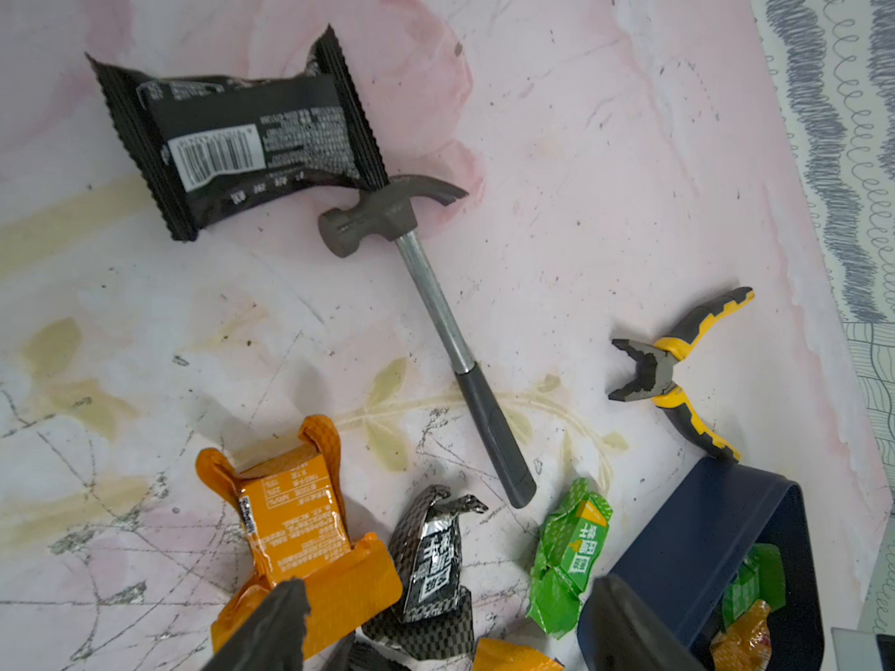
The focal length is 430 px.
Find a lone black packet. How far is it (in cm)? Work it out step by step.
Position in the image: (245, 143)
Edges: (127, 151), (354, 86)
Size in pixels = √((354 − 127)² + (151 − 86)²) = 236 px
Actual size ≈ 7.7 cm
Distance = focal length × actual size ÷ size in pixels = 430 × 7.7 ÷ 236 = 14.0 cm
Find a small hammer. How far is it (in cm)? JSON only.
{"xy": [442, 320], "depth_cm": 19.5}
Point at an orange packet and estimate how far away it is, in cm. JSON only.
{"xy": [303, 524], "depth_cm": 16.1}
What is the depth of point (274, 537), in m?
0.155
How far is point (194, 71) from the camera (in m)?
0.148
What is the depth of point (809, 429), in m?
0.464
